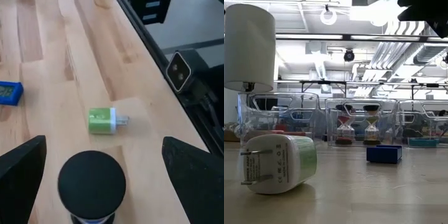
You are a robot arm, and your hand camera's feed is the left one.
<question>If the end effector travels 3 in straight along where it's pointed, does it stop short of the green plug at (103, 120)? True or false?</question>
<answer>true</answer>
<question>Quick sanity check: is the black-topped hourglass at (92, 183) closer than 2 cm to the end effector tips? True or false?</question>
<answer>false</answer>
